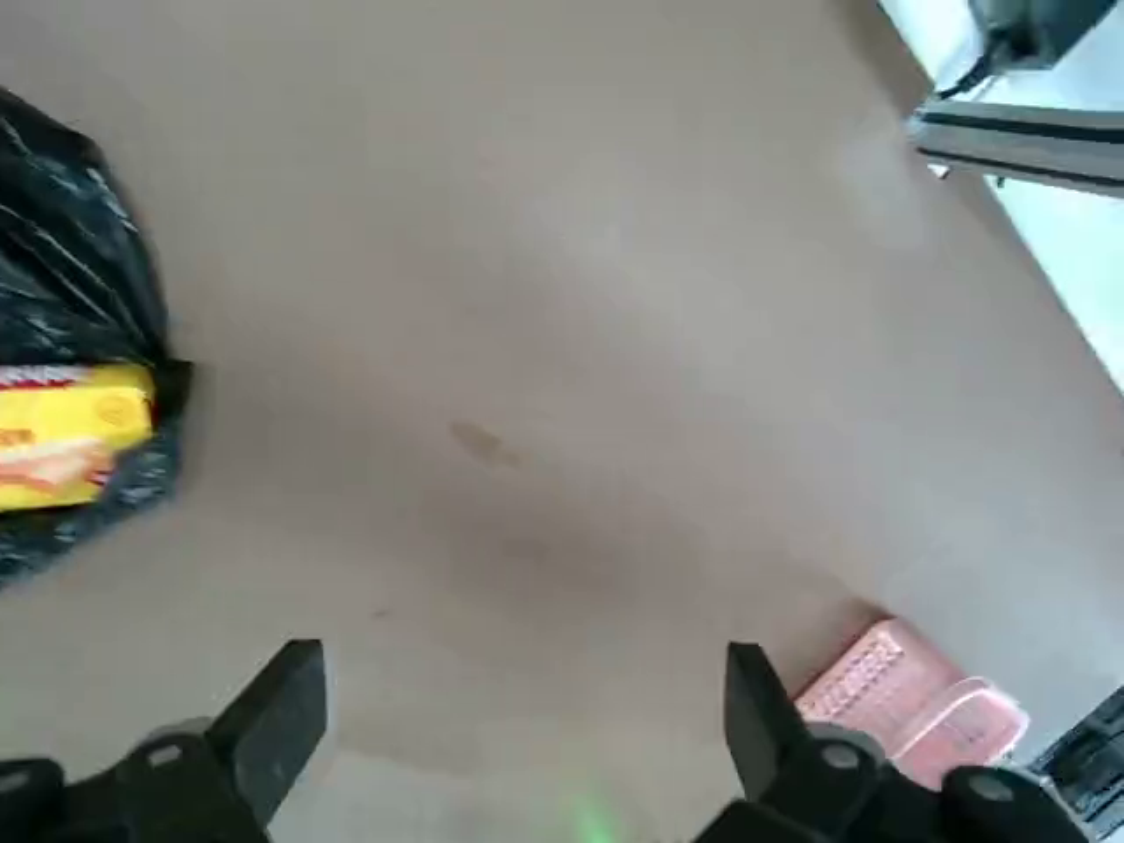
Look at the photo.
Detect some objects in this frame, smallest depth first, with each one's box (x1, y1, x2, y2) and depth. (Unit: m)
1. metal profile bar: [908, 98, 1124, 197]; 0.405 m
2. black plastic object: [0, 88, 191, 587]; 0.430 m
3. yellow food package: [0, 364, 153, 511]; 0.460 m
4. pink plastic basket: [796, 620, 1029, 789]; 0.777 m

